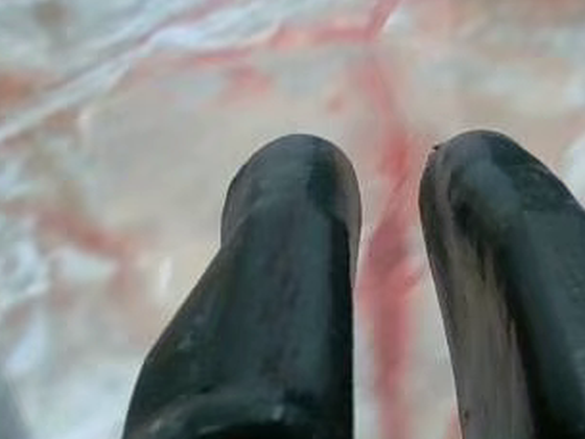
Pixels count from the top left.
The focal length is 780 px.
### Can you tell if pixel (259,83) is closer to the camera than pixel (23,321)? Answer yes or no.
no

### Distance of pixel (154,190) from the lens?
approximately 36.8 cm

### Pixel (545,125) is further than pixel (16,380) by how much?
approximately 9.3 cm

### Roughly how much farther back than pixel (160,342) is pixel (8,401)?
approximately 18.1 cm

